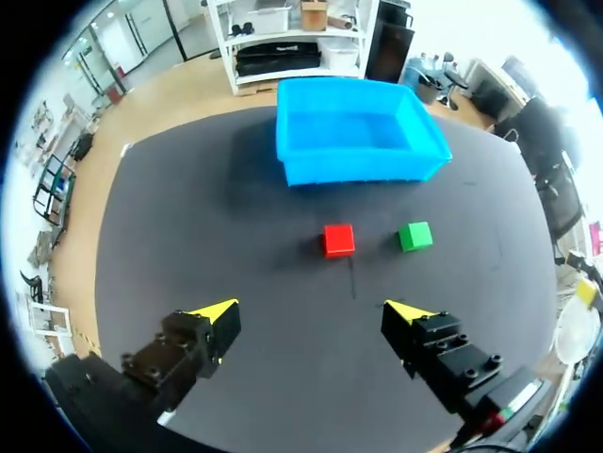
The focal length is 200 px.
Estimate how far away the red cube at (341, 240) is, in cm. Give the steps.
Actual size: about 3.3 cm
Edges: (323, 242), (353, 240)
Apparent size = sqrt((353 - 323)^2 + (242 - 240)^2) = 30 px
Distance from the camera = focal length * actual size / apparent size = 200 * 3.3 / 30 = 22.0 cm
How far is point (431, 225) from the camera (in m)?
0.247
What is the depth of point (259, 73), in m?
1.235
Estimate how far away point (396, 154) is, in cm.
20.1
